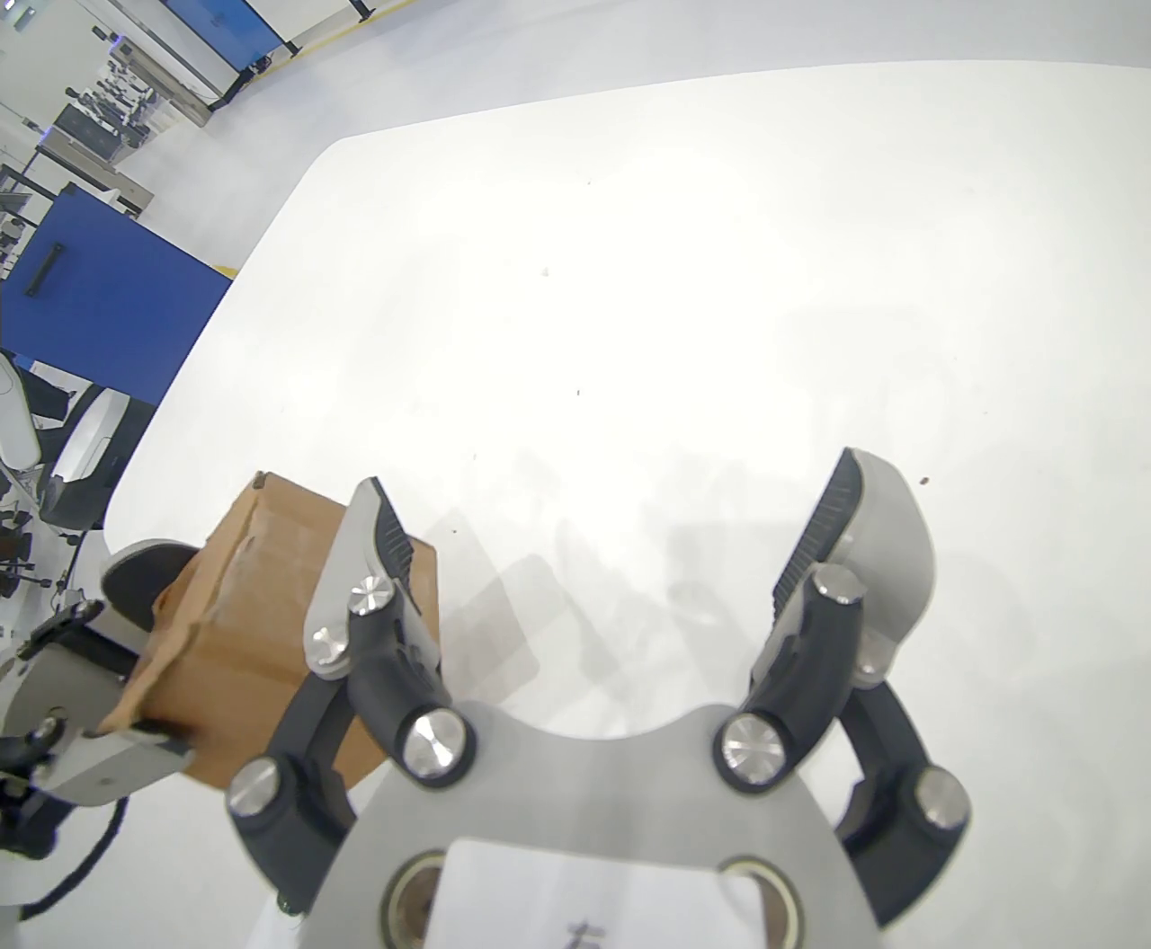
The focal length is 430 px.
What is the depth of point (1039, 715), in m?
0.13
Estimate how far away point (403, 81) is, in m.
2.33
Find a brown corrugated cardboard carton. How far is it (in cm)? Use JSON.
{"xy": [221, 670], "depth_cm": 12.5}
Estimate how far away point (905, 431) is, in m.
0.18
